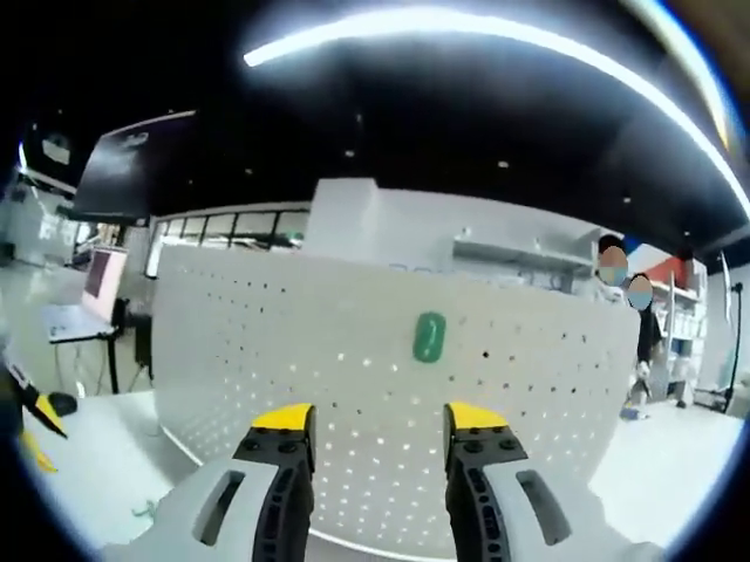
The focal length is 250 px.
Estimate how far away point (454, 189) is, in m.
2.643
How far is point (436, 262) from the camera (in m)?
2.600
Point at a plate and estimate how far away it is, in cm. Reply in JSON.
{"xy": [293, 351], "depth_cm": 23.8}
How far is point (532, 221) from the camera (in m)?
2.382
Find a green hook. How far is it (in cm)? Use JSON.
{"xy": [429, 337], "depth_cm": 20.9}
